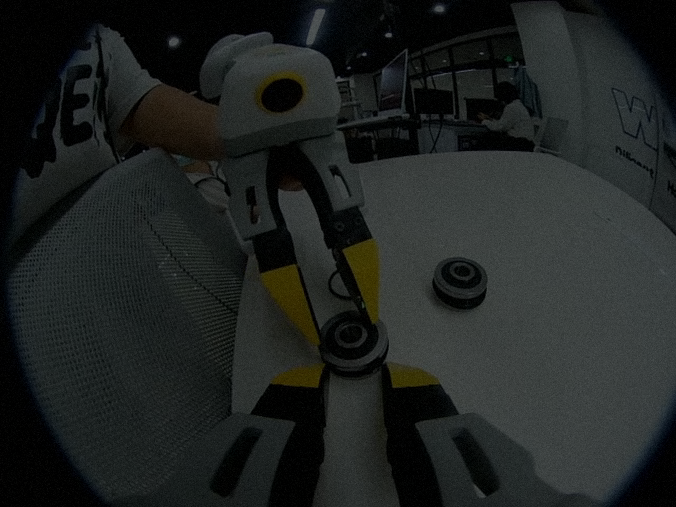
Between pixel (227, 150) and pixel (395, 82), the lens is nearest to pixel (227, 150).
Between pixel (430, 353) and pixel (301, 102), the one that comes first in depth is pixel (301, 102).
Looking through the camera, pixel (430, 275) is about one hundred eighty-one millimetres away.
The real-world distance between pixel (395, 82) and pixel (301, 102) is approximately seven hundred fifty-nine millimetres.
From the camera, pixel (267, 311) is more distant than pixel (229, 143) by seventy-one millimetres.
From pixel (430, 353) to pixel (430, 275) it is seventy-five millimetres.
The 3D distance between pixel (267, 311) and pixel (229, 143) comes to one hundred thirty-four millimetres.
